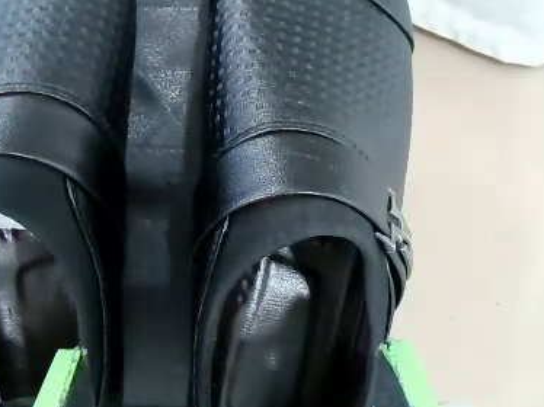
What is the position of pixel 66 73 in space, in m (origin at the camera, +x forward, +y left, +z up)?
(0.160, 0.067, 0.043)

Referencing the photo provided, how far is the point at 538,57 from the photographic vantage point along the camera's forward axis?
0.367m

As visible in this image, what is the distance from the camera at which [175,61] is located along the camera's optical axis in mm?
214

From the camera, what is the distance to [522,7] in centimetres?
32.1

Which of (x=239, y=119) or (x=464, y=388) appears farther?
(x=464, y=388)

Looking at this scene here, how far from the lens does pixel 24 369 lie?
17.3 centimetres

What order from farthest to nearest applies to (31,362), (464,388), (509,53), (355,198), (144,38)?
(509,53) > (464,388) > (144,38) > (31,362) > (355,198)

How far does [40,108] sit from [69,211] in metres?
0.036

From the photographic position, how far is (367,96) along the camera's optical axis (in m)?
0.176

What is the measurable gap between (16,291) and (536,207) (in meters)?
0.348

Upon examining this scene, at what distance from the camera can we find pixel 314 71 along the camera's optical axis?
171 millimetres

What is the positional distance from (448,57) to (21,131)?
31.2 cm

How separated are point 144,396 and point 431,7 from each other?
0.297 m

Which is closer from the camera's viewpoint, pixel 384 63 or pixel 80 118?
pixel 80 118

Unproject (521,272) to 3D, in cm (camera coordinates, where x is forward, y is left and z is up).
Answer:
(35.3, -18.3, -4.9)

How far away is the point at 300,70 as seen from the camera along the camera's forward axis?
170mm

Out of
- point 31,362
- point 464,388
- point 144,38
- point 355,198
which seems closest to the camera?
point 355,198

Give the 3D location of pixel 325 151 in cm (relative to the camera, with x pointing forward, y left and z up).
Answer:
(15.9, -1.6, 1.6)

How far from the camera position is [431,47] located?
1.181ft

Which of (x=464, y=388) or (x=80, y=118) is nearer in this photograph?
(x=80, y=118)

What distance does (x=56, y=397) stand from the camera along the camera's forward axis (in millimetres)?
106

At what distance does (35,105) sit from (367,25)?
11.8 centimetres

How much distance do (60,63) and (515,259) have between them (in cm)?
32.6
